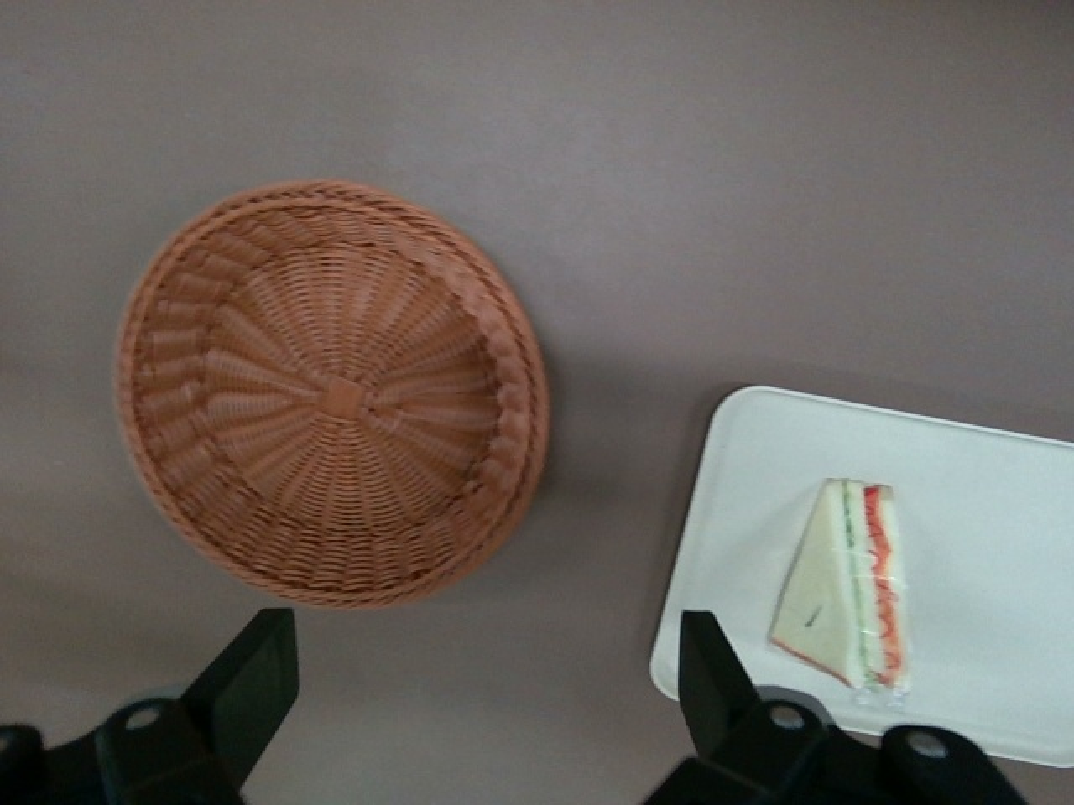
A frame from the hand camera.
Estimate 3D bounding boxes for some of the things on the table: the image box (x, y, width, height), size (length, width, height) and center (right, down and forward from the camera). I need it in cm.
brown wicker basket: [117, 181, 432, 426], [28.2, 28.1, 5.8], [-13.7, 0.0, 45.8] cm

